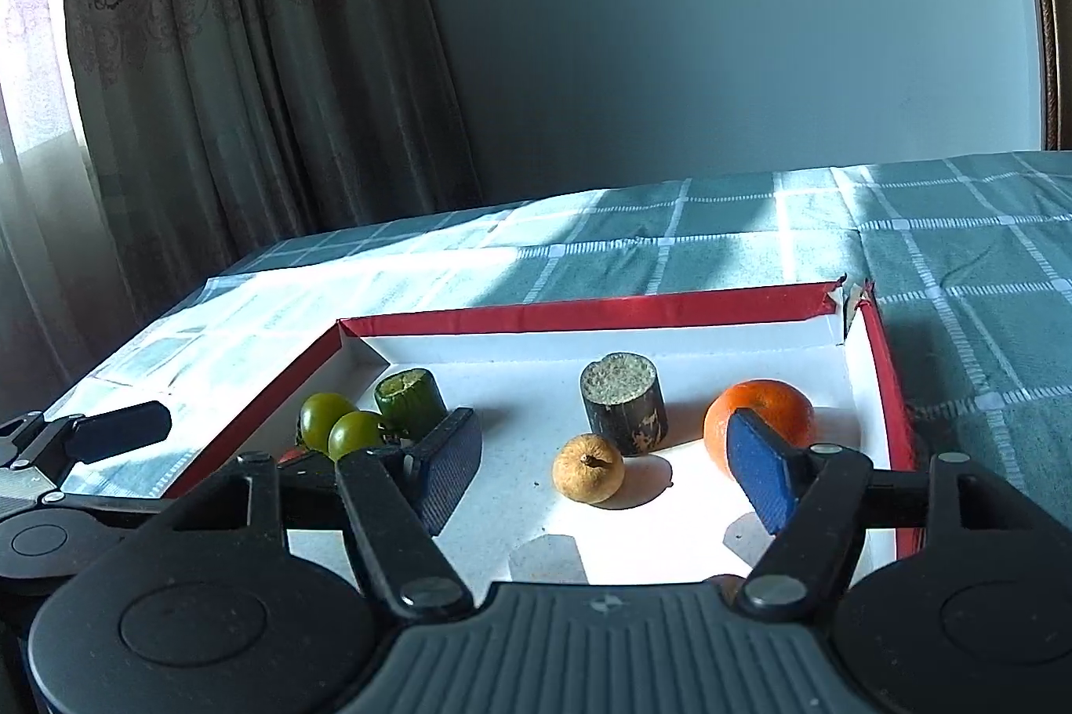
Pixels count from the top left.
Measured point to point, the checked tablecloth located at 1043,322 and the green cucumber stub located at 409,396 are 0.34 m apart.
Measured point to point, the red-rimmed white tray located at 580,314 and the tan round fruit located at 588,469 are 0.12 m apart.
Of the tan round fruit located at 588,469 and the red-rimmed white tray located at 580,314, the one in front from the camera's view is the tan round fruit.
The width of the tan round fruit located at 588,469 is 0.03 m.
